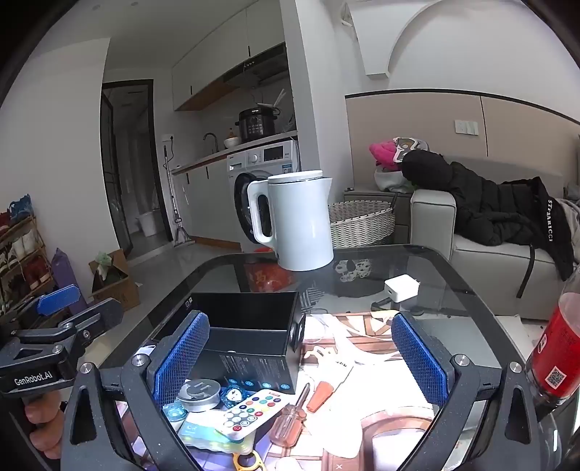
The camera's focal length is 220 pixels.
| camera-to-point (307, 300) distance | 40.4 cm |
| excess range of point (189, 246) relative to point (468, 344) | 202.2 cm |
| camera range to point (274, 170) | 127.8 cm |
